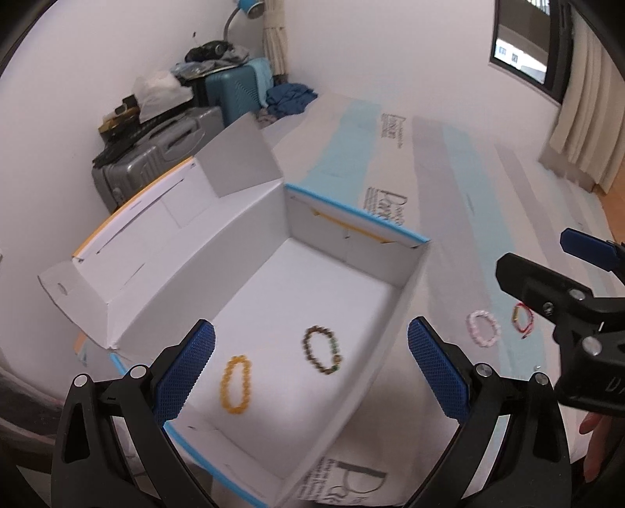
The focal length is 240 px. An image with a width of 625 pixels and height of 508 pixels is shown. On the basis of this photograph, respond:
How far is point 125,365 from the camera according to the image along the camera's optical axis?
181 millimetres

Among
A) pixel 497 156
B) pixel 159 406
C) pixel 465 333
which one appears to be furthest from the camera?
pixel 497 156

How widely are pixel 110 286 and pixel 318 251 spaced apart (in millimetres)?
411

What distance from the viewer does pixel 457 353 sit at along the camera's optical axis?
0.249 ft

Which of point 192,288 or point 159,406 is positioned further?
point 192,288

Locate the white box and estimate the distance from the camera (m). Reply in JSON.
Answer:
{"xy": [250, 242], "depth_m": 0.351}

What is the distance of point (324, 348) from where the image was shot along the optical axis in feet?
1.02

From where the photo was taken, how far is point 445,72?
0.72 metres

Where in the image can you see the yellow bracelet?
[235, 385]

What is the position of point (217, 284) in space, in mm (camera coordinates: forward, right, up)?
(321, -131, -39)

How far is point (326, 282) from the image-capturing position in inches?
14.96

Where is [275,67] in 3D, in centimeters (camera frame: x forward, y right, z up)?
(82.3, -15.8, 84.6)

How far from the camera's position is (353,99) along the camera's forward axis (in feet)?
3.12

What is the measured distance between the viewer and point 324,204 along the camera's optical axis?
13.25 inches

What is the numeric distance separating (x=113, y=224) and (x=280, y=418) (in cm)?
43.7

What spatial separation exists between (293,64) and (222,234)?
3.629 feet

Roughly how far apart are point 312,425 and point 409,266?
0.25 meters

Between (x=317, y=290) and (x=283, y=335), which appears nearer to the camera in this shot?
(x=283, y=335)

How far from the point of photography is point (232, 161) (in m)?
0.39
